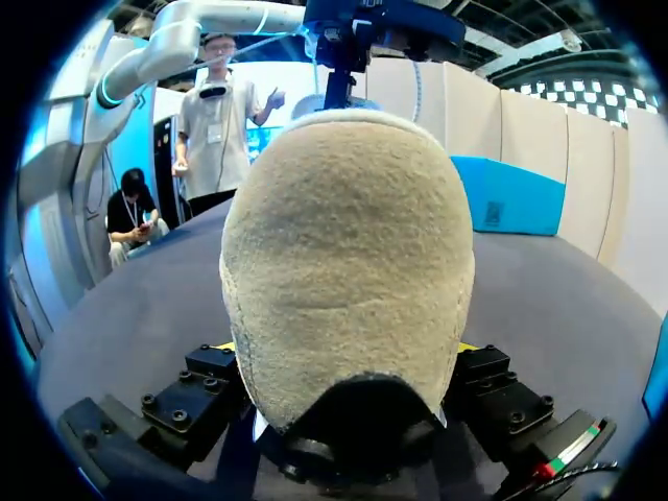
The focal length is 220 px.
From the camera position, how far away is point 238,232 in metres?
0.056

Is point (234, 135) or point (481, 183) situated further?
point (234, 135)

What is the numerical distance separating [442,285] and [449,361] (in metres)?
0.028

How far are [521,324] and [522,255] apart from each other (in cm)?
19.2

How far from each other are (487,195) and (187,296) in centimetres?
47.4

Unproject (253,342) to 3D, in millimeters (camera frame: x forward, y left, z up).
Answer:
(54, 27, -24)

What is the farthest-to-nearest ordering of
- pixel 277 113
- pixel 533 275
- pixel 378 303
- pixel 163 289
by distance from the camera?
pixel 277 113
pixel 533 275
pixel 163 289
pixel 378 303

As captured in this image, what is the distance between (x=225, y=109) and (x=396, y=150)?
1.168 meters

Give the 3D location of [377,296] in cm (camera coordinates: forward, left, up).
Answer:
(5.1, -0.7, -1.0)

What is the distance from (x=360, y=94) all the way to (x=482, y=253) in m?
1.857

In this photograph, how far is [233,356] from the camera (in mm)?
75

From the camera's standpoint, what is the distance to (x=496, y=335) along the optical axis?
0.446ft

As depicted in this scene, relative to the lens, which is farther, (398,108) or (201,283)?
(398,108)

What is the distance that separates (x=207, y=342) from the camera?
0.424ft

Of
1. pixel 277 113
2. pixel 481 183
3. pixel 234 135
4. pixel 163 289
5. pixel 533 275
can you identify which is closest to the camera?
pixel 163 289

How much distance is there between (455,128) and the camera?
4.859 feet

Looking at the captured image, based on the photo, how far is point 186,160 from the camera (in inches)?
31.10

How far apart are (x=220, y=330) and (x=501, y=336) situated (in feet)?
0.720

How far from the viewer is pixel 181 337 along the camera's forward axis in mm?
128

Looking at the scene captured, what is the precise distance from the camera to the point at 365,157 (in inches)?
1.91

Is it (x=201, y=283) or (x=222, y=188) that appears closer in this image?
(x=201, y=283)

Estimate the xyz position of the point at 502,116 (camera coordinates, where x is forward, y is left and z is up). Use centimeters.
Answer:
(149.9, -159.3, 145.2)

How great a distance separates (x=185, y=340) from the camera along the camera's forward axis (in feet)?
0.414
